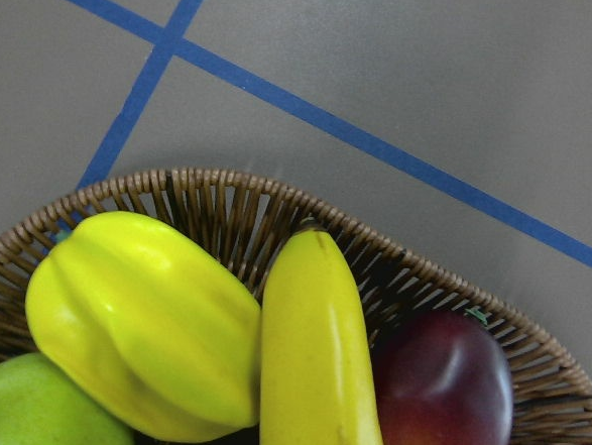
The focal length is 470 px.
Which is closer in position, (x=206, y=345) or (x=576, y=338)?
(x=206, y=345)

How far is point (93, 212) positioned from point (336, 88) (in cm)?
13.1

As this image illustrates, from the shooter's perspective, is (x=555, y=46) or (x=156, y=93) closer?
(x=156, y=93)

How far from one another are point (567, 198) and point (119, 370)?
23.6cm

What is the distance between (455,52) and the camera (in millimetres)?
248

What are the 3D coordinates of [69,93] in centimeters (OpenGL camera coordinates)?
(-10.7, 6.1, -21.7)

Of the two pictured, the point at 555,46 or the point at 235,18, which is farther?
the point at 555,46

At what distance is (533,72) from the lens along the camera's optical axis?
10.02 inches

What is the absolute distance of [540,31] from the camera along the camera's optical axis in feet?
0.84

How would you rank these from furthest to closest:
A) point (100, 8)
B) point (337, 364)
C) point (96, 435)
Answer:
point (100, 8) > point (96, 435) > point (337, 364)

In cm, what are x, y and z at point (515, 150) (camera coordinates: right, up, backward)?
(11.7, 3.8, -25.0)

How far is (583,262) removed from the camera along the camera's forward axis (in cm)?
25.3

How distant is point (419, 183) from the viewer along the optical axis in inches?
9.49

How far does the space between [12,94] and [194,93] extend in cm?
8.3

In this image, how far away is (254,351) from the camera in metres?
0.15

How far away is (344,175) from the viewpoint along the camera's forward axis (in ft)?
0.77

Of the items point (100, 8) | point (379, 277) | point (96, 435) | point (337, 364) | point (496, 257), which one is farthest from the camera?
point (496, 257)

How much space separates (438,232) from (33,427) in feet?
0.63

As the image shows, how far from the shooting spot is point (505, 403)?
0.17 m

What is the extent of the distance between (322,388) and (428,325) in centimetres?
6.6

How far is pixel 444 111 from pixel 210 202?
13.5 centimetres

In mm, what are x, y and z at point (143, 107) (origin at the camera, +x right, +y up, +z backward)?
(-73, 55, -222)

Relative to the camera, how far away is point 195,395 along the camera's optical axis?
14.8 cm
